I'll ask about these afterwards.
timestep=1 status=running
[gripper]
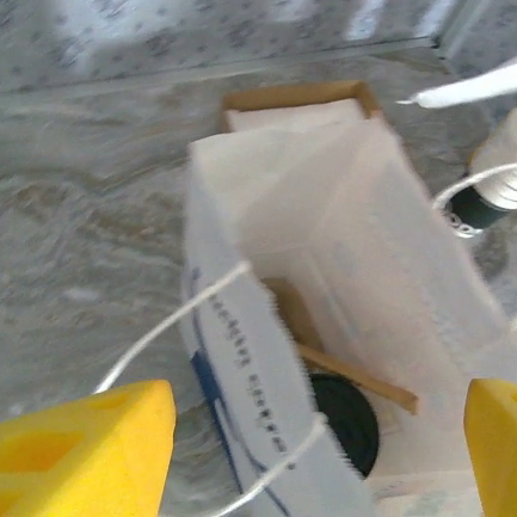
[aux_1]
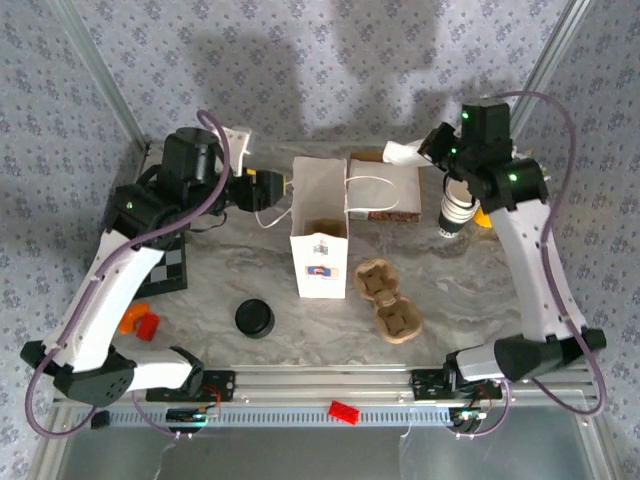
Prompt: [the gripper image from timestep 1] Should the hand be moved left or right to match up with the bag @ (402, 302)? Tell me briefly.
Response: Right for the bag @ (402, 302).

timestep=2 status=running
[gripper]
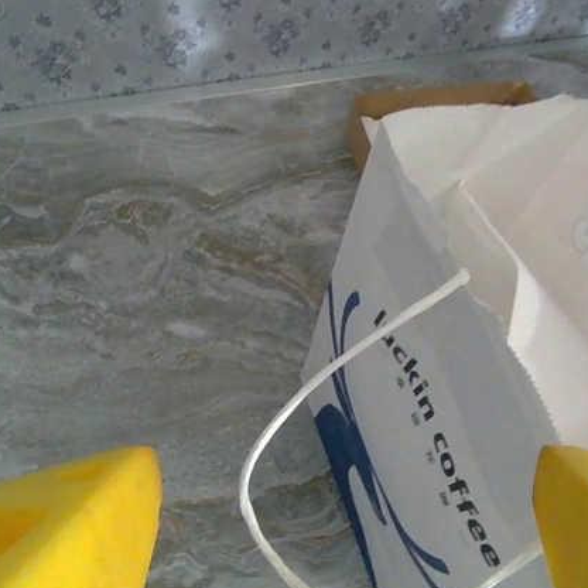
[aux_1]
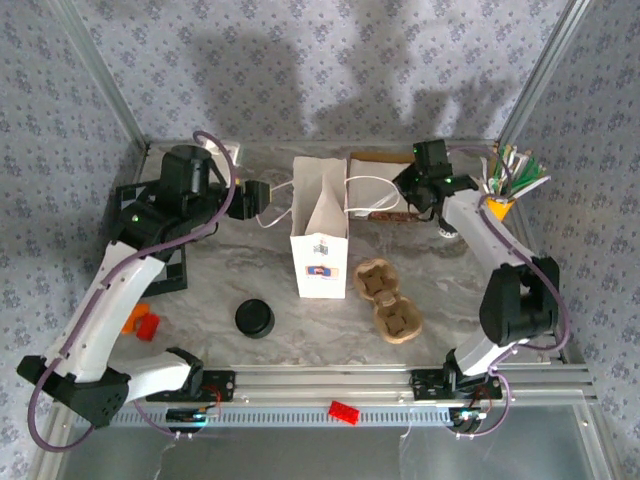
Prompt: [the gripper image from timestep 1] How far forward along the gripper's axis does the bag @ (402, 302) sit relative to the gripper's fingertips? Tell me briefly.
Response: 20.0 centimetres forward.

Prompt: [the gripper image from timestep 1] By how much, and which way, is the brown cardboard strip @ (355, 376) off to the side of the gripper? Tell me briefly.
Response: 3.0 centimetres to the right, approximately.

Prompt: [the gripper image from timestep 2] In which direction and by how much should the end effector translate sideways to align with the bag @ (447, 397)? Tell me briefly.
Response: 3.9 centimetres to the right or so.

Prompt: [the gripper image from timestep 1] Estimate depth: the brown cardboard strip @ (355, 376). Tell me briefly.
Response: About 37.6 centimetres from the camera.

